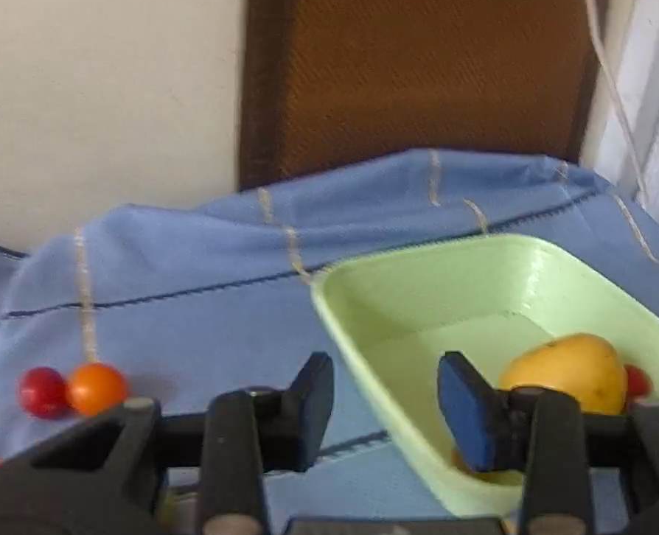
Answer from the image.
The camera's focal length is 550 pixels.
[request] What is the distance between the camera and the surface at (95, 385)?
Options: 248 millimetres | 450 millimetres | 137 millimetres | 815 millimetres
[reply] 248 millimetres
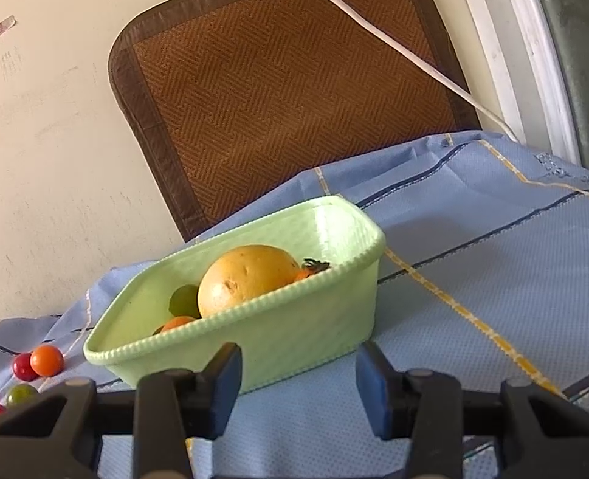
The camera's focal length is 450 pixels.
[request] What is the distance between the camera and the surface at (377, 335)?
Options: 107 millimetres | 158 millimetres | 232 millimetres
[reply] 232 millimetres
